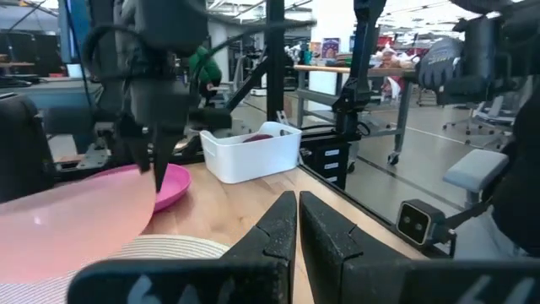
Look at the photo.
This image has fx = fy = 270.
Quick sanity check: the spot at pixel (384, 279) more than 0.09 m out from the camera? No
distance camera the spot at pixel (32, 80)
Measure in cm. 92.5
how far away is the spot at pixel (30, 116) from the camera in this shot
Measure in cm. 43.0
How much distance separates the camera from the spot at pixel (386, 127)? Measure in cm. 309.8
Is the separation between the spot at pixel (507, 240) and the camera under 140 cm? Yes
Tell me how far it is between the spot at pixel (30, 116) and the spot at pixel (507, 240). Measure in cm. 99.8
